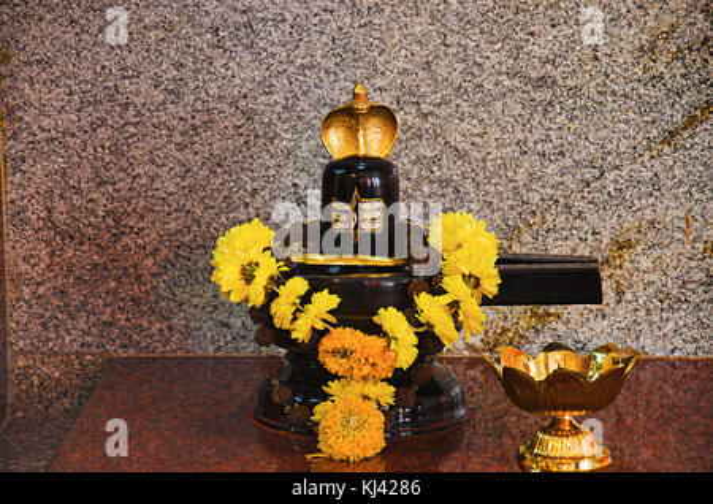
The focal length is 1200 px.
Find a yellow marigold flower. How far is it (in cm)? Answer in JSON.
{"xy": [243, 260], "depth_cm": 101.3}
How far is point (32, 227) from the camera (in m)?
1.279
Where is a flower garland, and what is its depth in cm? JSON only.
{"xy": [350, 346], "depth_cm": 97.7}
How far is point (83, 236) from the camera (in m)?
1.276
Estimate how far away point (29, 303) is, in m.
1.288
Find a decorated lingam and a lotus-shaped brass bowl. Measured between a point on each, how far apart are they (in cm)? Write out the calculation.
Decorated lingam: at (373, 297), depth ≈ 100.4 cm
Lotus-shaped brass bowl: at (563, 400), depth ≈ 96.9 cm
Offset across the image ≈ 17.4 cm
Depth offset = 100.4 - 96.9 = 3.5 cm
Straight-line distance = √(offset across the image² + depth offset²) = √(17.4² + 3.5²) = 17.7 cm
